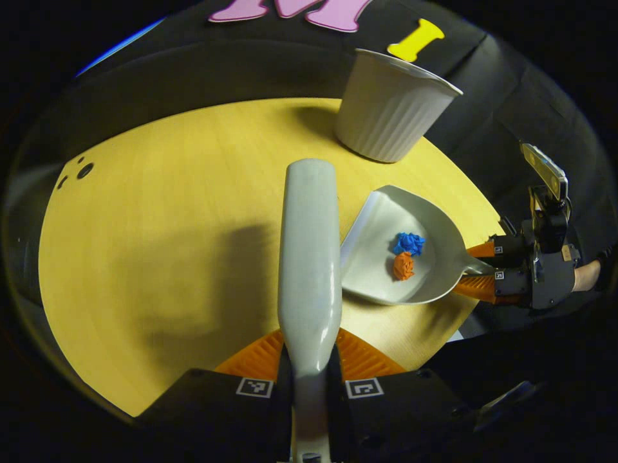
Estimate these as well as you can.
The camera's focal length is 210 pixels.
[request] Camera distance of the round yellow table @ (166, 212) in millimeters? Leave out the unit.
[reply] 230
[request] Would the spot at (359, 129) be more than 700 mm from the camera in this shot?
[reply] no
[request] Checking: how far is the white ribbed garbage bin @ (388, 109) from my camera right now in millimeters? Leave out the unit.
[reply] 253
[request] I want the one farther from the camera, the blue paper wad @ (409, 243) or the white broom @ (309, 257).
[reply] blue paper wad
